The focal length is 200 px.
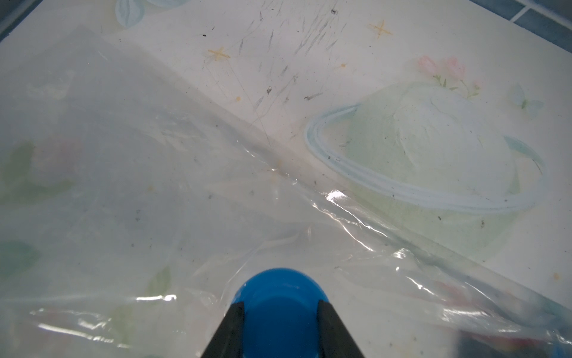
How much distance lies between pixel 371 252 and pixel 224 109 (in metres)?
0.19

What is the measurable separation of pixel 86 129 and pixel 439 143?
0.35m

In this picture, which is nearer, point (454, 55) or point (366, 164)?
point (366, 164)

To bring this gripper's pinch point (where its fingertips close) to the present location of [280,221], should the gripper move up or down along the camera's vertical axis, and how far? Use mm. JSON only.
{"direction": "up", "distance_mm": 23}

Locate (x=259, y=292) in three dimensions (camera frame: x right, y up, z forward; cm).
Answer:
(-0.9, -4.0, 8.4)

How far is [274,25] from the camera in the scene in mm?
229

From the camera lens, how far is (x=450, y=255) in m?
0.19

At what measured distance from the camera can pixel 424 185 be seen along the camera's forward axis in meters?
0.21

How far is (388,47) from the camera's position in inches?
9.51

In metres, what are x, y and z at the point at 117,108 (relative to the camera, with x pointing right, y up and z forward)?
(-0.152, 0.071, 0.187)

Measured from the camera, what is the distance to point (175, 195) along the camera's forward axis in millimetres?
176

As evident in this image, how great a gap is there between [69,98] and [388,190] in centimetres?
31.2

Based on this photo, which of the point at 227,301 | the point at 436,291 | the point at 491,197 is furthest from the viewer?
the point at 491,197

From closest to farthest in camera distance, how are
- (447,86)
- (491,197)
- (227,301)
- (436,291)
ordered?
(227,301) → (436,291) → (491,197) → (447,86)

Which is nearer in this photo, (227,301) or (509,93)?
(227,301)

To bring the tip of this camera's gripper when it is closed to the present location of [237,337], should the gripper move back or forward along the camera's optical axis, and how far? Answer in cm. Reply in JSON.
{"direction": "back", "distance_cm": 2.3}

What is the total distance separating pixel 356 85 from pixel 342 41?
0.186 ft

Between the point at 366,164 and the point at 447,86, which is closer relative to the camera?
the point at 366,164

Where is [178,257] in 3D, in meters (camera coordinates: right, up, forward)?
(-0.084, -0.052, 0.165)

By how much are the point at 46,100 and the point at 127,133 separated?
77 mm

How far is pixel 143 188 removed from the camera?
0.570ft

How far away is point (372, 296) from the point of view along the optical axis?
175 mm

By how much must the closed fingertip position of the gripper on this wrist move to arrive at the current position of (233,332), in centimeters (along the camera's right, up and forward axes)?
(-1.7, 0.3, -2.3)

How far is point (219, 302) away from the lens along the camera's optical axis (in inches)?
6.36

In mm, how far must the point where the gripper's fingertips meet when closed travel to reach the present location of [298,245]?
84

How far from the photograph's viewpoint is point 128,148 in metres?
0.18

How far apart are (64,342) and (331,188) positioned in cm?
23.5
